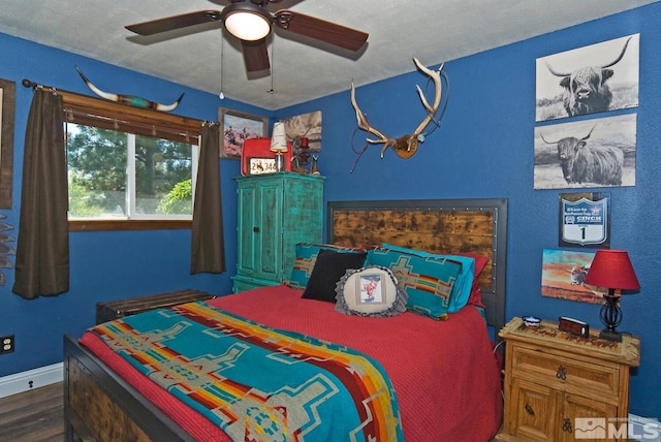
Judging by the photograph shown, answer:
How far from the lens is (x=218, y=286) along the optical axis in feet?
13.1

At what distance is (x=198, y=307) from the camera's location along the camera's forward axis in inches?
94.7

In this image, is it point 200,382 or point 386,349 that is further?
point 386,349

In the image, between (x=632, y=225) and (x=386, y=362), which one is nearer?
(x=386, y=362)

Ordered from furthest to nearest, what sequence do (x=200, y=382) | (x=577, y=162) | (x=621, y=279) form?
(x=577, y=162) > (x=621, y=279) > (x=200, y=382)

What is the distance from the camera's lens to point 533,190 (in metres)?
2.53

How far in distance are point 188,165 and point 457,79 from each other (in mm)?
2631

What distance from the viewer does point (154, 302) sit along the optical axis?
3.18 meters

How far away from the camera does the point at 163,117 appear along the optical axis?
11.4 ft

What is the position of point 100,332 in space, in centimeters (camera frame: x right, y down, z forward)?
(-121, 59, 196)

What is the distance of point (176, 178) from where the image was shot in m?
3.68

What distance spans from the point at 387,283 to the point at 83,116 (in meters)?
2.75

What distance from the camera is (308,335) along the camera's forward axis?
189 centimetres

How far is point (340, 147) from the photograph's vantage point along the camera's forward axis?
373 centimetres

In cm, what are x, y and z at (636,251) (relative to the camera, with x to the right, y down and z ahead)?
(180, 18, 218)

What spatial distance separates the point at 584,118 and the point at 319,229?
7.84 ft

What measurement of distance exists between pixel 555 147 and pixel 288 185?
2167 millimetres

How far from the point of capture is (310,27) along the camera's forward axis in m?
1.84

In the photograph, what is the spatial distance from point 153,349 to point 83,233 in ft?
6.17

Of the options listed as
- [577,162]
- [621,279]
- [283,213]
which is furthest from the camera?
[283,213]

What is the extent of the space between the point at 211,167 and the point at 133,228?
924mm

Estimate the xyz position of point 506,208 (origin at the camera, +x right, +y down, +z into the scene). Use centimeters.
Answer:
(125, -9, 263)
